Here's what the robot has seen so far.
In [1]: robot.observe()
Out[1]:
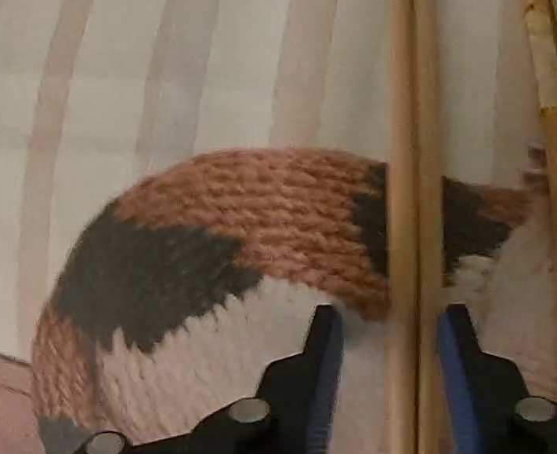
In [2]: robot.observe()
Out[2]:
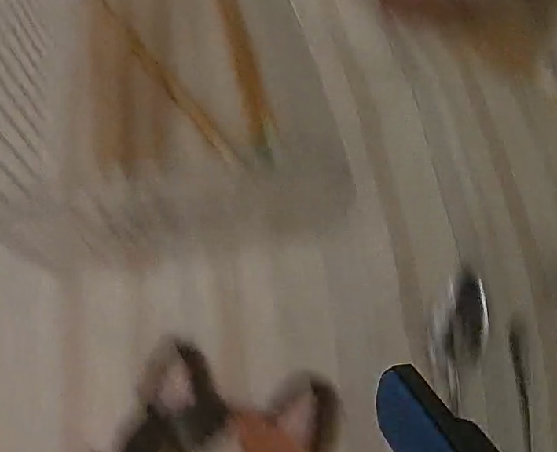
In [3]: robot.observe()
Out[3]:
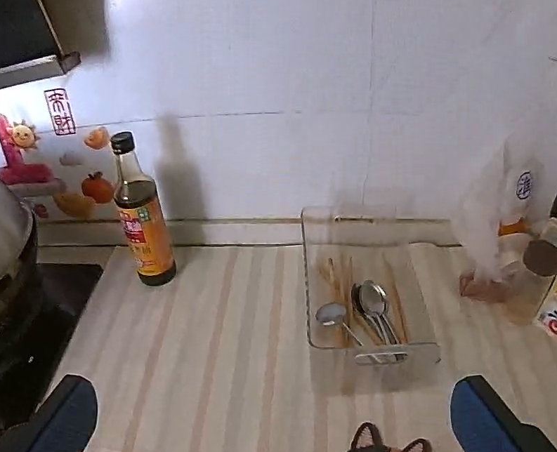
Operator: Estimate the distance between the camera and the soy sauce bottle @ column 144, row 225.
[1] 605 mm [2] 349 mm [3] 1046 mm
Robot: 1
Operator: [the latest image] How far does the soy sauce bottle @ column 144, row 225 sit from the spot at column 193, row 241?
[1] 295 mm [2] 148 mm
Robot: 2
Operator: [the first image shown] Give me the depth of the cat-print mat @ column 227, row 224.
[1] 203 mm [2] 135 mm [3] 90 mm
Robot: 2
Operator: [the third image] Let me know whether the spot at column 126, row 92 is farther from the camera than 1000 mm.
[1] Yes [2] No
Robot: 2
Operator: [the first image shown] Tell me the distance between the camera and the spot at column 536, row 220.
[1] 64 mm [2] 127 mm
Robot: 2
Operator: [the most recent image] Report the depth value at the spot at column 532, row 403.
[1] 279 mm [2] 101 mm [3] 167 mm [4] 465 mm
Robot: 4
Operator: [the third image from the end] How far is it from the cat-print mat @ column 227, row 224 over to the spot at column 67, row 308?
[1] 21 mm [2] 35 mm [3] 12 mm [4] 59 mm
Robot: 4
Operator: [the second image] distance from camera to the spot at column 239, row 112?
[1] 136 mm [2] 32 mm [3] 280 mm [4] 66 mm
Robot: 3
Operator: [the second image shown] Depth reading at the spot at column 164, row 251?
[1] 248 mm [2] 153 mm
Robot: 1
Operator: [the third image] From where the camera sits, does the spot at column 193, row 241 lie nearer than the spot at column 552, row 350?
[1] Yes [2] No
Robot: 2
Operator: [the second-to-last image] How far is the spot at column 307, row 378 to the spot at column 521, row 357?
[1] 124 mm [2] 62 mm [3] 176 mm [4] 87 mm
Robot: 1
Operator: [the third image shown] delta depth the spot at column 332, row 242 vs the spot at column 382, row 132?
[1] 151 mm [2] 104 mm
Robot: 2
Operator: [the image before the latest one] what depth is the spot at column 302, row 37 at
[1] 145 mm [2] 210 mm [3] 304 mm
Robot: 3
